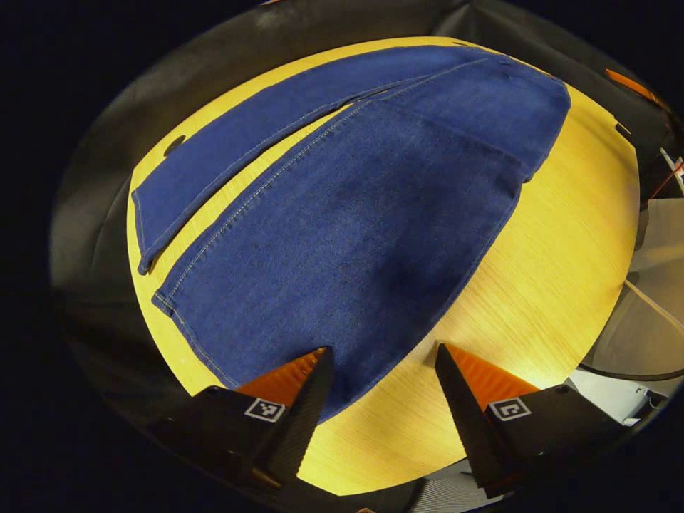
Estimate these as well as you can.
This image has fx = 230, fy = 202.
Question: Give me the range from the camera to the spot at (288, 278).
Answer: 15.1 cm

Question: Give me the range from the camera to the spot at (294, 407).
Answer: 6.9 cm

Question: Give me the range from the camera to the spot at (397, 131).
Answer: 16.7 cm

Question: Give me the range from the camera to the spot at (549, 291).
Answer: 11.2 cm

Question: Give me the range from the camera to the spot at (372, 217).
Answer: 15.0 cm

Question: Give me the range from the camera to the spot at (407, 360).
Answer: 12.6 cm

